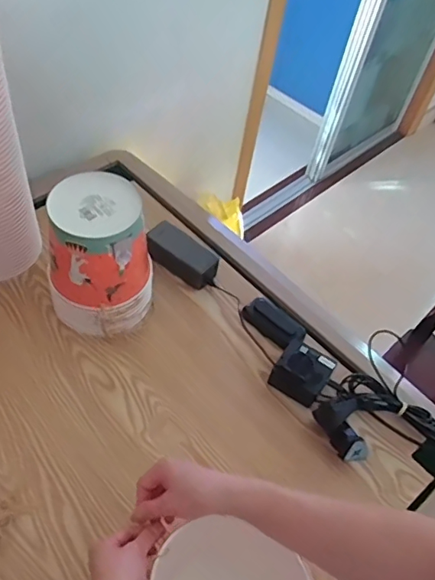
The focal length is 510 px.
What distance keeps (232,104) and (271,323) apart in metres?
0.899

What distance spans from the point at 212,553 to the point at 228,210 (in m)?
0.982

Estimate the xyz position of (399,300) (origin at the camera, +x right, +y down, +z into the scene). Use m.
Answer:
(0.801, 0.055, 2.377)

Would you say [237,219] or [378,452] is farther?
[237,219]

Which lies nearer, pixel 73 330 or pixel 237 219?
pixel 73 330

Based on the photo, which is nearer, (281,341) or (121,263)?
(121,263)

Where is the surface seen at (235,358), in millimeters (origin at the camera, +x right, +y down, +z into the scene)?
(28, 111, 824)

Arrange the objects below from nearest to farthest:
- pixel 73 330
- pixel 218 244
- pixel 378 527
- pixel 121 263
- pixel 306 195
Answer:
pixel 378 527, pixel 121 263, pixel 73 330, pixel 218 244, pixel 306 195

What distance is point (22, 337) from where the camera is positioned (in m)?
0.792

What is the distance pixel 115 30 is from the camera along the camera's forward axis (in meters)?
1.377

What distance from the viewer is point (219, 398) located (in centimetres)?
77.1

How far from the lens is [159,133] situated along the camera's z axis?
1.540 metres

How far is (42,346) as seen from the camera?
788 mm

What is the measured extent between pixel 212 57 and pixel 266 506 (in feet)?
4.161

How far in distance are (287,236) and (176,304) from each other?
145.8 cm

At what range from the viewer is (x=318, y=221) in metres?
2.290

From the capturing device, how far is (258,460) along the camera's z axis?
0.720 metres

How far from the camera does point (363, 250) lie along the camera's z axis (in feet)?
7.713

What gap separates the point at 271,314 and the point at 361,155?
1.830 metres

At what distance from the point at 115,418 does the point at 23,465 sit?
14.4 cm

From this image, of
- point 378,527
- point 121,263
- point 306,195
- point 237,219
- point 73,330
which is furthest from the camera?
point 306,195

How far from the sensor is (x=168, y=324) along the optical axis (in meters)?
0.853

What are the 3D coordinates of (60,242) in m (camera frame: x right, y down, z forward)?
(-0.212, -0.062, 0.690)
